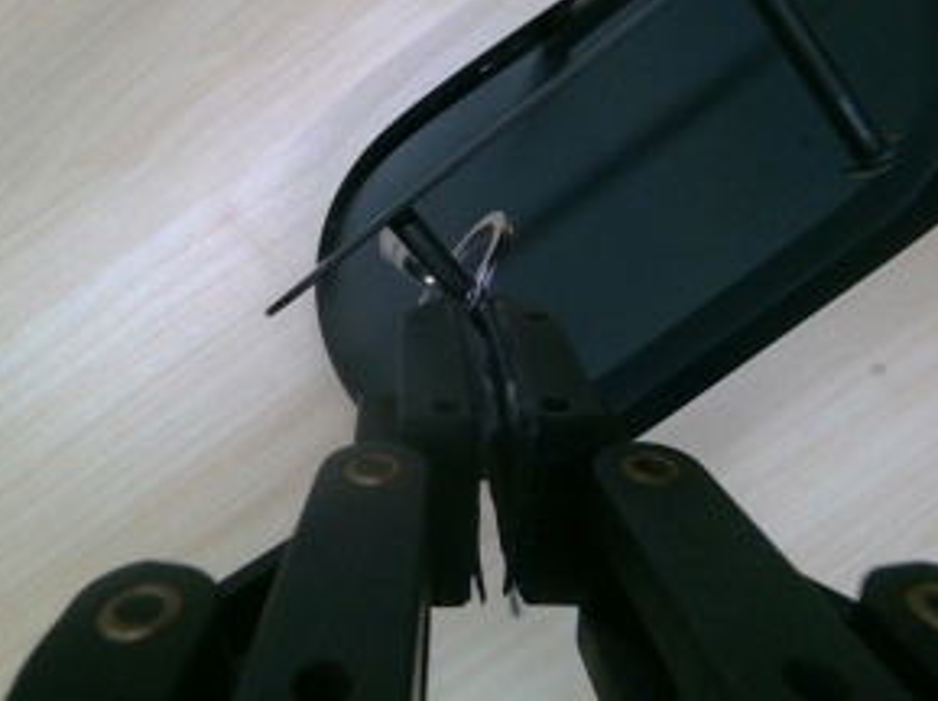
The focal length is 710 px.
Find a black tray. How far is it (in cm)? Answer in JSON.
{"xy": [709, 193], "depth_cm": 28.8}
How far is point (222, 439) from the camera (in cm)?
29.5
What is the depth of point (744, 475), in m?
0.304
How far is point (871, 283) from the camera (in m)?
0.297
